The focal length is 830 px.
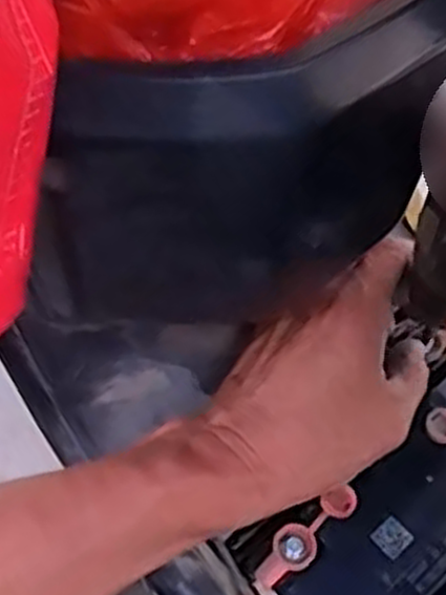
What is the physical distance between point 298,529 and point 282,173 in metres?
0.219

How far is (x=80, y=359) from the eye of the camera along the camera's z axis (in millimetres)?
386

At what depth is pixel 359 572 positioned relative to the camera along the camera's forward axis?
41.1 centimetres

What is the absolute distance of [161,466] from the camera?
1.169 feet

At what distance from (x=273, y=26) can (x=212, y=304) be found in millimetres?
121

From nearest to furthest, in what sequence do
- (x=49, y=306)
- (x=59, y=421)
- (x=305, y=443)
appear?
(x=49, y=306) → (x=305, y=443) → (x=59, y=421)

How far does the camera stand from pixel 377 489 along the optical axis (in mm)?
430

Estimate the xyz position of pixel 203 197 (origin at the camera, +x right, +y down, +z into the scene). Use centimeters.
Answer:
(-0.7, -3.3, 27.0)

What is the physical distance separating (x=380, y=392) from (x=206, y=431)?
80 mm

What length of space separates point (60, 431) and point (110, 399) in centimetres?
2.8

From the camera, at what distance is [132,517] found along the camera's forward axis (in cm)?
34.1

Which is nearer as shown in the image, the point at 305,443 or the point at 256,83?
the point at 256,83

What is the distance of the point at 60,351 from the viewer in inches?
14.76

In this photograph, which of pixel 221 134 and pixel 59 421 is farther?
pixel 59 421

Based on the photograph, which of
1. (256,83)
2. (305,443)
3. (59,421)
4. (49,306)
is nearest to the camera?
(256,83)

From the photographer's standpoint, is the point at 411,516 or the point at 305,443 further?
the point at 411,516

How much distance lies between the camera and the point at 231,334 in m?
0.434

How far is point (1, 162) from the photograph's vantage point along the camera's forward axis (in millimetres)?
197

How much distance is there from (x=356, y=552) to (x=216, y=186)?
22.9 cm

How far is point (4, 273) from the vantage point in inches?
8.77

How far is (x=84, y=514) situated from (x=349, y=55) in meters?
0.205

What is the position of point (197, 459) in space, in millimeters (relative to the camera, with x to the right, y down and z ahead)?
(-10, 68, 363)

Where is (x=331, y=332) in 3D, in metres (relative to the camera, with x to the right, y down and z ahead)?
(0.048, 0.015, 0.372)
